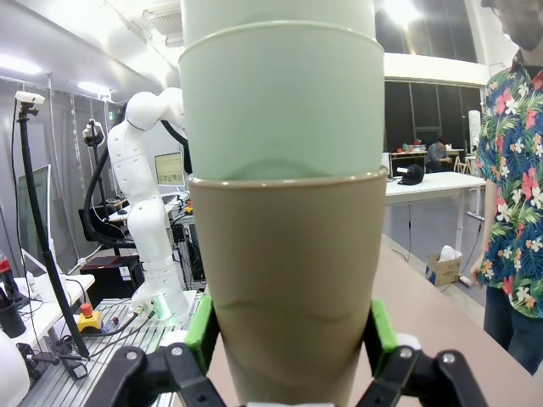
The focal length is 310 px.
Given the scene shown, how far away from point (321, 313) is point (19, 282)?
4.837 feet

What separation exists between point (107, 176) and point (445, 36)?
23.207ft

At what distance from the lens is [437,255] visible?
2.290 meters

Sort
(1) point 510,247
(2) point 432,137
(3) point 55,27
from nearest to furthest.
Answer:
1. (1) point 510,247
2. (3) point 55,27
3. (2) point 432,137

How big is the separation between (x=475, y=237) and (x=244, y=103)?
3.672 metres

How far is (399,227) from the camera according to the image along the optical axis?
3.654 m

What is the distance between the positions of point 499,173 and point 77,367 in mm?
1247

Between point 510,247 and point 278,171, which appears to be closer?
point 278,171

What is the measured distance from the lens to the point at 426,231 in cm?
338.9

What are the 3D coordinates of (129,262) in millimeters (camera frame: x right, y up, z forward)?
(-1058, -344, 2104)

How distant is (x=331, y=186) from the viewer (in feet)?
0.297

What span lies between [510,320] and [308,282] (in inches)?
38.83

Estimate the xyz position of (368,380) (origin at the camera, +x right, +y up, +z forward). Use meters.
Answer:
(0.164, -0.275, 0.443)

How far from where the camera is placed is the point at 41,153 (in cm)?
299.1

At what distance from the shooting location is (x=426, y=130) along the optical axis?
19.704ft

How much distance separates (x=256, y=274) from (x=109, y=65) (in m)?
4.322

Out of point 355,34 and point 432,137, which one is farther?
point 432,137

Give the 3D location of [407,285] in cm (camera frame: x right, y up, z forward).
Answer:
(35.6, -17.9, 72.5)

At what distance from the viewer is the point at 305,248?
0.311 ft

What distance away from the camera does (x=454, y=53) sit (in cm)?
482.1

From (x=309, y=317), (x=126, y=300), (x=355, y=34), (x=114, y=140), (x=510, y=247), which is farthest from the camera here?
(x=126, y=300)

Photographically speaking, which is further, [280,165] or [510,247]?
[510,247]

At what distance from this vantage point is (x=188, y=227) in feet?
8.335
